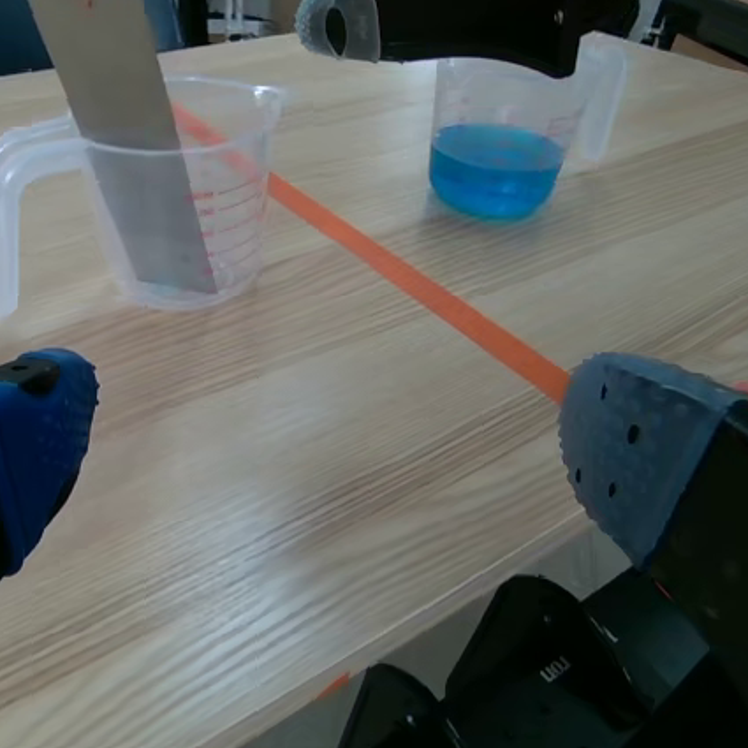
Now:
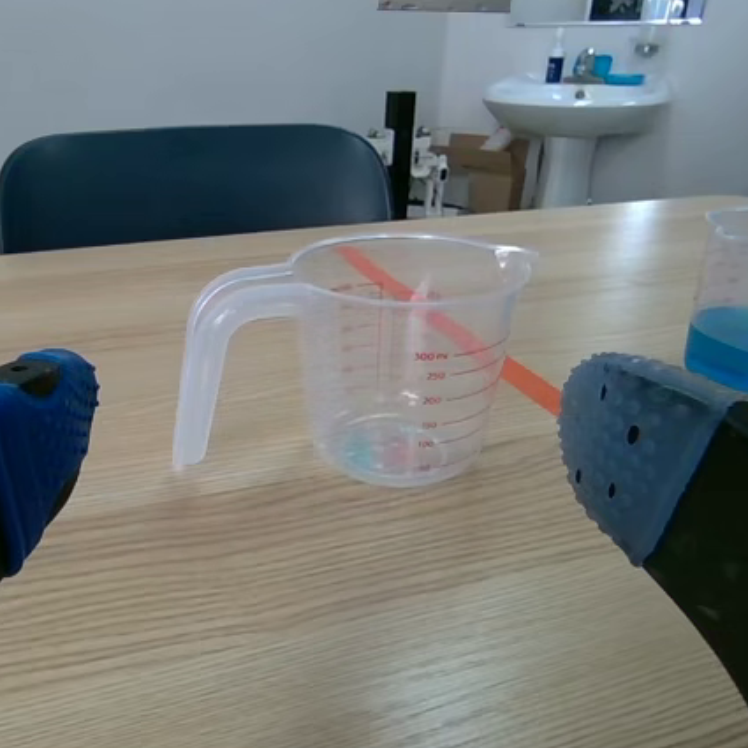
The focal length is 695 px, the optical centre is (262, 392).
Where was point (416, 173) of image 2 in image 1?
out of view
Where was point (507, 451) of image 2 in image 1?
[283, 270]
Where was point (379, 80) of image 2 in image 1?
out of view
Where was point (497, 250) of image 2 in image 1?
[255, 91]
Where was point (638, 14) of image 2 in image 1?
out of view
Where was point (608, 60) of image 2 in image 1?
out of view
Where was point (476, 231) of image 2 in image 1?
[262, 56]
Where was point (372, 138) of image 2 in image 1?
out of view
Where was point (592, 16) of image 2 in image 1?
out of view
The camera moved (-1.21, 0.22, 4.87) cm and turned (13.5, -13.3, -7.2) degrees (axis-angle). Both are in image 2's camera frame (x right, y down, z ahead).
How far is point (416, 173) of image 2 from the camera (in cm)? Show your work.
Match in image 1: out of view, so can't triangulate
Depth by eye ≈ 200.9 cm
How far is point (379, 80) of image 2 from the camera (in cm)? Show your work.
Match in image 1: out of view, so can't triangulate
Depth by eye ≈ 196.7 cm
